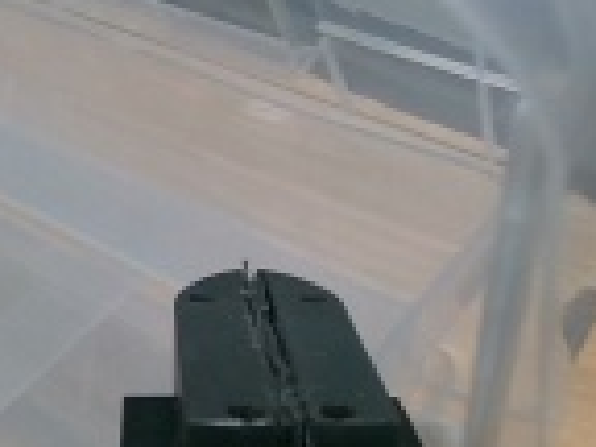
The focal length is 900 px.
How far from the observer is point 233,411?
85 millimetres

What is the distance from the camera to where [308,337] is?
4.21 inches

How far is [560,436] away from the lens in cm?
36.8

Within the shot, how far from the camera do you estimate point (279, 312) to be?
119 millimetres

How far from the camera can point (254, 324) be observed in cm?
11.5

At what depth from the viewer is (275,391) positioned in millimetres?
90
